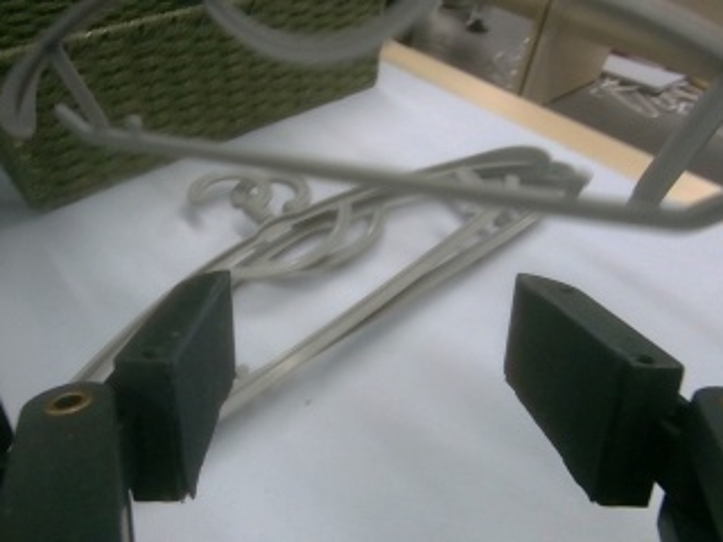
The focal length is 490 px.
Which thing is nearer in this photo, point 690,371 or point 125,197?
point 690,371

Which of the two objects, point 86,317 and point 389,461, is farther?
point 86,317

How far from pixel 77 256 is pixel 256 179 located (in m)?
0.152

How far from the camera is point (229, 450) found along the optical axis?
0.834 ft

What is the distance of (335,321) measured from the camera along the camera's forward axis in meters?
0.306

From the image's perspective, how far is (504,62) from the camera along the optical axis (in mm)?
2215

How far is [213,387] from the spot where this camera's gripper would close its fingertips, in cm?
4.1

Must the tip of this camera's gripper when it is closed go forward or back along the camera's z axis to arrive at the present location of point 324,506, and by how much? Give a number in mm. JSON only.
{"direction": "forward", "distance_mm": 127}

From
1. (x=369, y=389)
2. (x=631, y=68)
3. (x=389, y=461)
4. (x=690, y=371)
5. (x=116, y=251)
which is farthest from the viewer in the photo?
(x=631, y=68)

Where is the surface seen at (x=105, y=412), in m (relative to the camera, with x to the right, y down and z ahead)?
(-0.033, 0.018, 0.061)

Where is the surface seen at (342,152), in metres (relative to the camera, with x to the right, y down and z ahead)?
(-0.019, -0.111, 0.460)

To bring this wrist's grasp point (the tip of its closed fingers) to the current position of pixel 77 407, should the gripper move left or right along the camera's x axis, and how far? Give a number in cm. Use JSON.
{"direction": "left", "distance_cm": 3.7}

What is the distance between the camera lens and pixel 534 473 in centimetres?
26.1

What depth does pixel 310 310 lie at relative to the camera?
1.064 ft

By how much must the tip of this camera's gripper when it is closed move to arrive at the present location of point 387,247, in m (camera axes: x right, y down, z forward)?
(0.018, -0.024, 0.261)

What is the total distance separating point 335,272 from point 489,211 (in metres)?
0.138

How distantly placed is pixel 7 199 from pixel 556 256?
437 mm

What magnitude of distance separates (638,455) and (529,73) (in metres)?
1.997

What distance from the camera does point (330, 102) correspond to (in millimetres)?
527

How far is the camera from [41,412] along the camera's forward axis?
2.36 inches

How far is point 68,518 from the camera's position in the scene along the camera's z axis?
46mm

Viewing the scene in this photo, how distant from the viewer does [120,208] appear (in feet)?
1.252

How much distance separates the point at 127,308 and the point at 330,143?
0.249 metres

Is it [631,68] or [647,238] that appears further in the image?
[631,68]

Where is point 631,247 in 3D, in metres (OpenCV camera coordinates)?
(0.208, -0.018, 0.394)

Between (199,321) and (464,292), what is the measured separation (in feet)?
0.941

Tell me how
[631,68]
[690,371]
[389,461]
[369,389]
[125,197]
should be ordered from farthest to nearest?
[631,68], [125,197], [690,371], [369,389], [389,461]
